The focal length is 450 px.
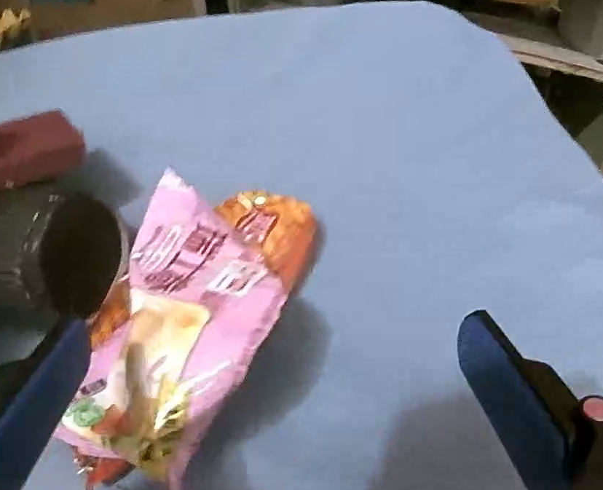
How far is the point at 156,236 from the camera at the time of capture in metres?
0.166

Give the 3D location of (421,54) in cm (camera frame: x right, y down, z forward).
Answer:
(9.8, -14.8, 32.6)

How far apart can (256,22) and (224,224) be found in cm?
26.4

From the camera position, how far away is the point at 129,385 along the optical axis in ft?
0.404

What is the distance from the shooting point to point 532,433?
7.4 centimetres

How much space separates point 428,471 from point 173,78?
29.7 cm

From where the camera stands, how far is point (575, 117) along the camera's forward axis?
0.821 meters

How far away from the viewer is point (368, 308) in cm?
18.7

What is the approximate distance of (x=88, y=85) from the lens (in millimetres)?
302

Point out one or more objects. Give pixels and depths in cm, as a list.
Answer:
- orange wrapper (278, 230): 19.3 cm
- pink printed snack bag (191, 332): 13.1 cm
- black ribbed cylindrical container (30, 252): 14.0 cm

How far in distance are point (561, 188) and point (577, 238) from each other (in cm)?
3.8

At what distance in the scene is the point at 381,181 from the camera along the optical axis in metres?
0.236

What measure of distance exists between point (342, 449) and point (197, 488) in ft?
0.173

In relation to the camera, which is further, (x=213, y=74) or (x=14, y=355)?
(x=213, y=74)

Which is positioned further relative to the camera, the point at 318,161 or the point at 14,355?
the point at 318,161

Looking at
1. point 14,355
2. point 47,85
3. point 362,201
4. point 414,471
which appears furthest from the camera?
point 47,85

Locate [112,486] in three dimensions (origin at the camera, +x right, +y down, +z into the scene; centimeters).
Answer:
(-6.6, 9.1, 13.6)

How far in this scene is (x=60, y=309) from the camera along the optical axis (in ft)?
0.500
